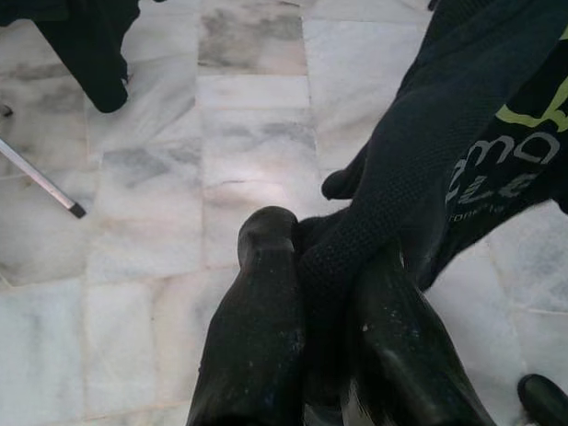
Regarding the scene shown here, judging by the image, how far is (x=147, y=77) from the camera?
40.80 inches

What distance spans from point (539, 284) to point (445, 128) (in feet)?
2.564

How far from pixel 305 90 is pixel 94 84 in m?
0.495

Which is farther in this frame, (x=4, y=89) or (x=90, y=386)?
(x=4, y=89)

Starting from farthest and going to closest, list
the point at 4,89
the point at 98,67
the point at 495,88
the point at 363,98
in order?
the point at 4,89, the point at 363,98, the point at 98,67, the point at 495,88

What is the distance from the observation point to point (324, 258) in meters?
0.066

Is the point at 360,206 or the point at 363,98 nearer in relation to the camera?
the point at 360,206

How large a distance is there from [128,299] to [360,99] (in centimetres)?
70.2

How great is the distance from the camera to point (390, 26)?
39.89 inches

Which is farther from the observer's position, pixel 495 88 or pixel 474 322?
pixel 474 322

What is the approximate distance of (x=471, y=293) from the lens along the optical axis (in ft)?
2.315

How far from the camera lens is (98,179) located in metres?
0.904

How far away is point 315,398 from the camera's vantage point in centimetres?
7.3

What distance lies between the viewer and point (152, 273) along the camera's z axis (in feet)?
2.570

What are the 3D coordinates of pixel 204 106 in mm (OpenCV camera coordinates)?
(-204, -276, 966)

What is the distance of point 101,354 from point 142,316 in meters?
0.101

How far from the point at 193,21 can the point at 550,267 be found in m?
1.118

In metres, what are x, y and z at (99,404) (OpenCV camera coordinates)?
(-0.340, 0.354, 0.683)

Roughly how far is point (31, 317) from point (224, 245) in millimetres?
427

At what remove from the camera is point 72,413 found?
0.681 m

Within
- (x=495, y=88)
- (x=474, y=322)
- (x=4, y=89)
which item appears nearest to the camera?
(x=495, y=88)

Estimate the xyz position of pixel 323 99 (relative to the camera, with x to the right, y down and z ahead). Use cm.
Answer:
(10.0, -28.3, 93.2)

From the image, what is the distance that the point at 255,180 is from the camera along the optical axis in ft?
2.800
